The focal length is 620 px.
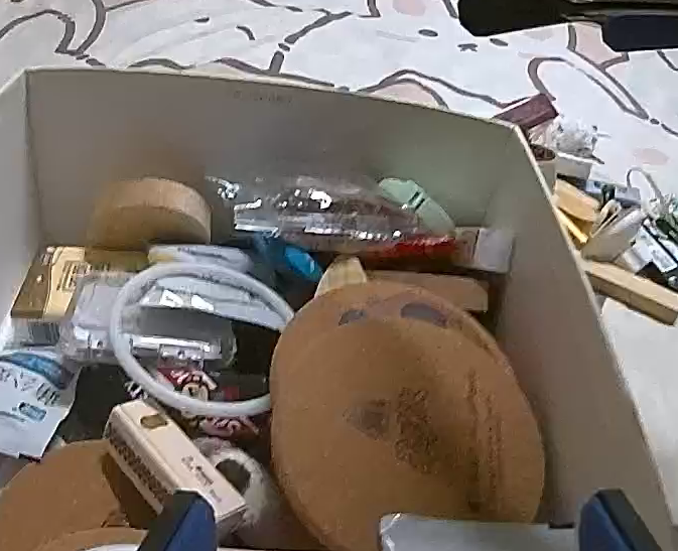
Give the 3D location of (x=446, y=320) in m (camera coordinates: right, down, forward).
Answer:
(0.042, 0.018, 0.241)

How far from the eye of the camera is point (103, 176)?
0.320 meters

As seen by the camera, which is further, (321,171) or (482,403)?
(321,171)

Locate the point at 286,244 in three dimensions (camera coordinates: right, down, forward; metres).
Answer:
(-0.023, -0.014, 0.278)

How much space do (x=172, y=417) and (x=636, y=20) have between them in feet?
0.804

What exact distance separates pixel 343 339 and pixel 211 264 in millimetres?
84

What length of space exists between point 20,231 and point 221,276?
4.98 inches

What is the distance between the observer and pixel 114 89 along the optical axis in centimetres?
29.2

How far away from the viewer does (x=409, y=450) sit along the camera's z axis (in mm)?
194

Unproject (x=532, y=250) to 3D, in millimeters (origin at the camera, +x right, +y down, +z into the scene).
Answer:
(84, -12, 262)

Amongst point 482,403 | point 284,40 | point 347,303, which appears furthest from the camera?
point 284,40

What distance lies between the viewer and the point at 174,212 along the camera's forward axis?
0.298 m

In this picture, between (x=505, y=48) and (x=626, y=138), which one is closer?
(x=626, y=138)

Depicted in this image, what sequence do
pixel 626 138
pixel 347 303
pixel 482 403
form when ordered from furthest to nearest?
pixel 626 138, pixel 347 303, pixel 482 403

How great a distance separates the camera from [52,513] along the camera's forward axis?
190 mm

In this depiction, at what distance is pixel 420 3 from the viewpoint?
0.772 meters

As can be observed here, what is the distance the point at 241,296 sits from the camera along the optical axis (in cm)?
26.9

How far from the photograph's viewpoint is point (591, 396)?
19.1cm

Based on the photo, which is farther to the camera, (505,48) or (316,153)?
(505,48)

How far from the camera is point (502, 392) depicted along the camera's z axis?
0.218m

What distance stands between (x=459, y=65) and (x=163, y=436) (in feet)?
1.816

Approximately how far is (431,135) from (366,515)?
19.8cm

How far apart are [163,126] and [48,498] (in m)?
0.190
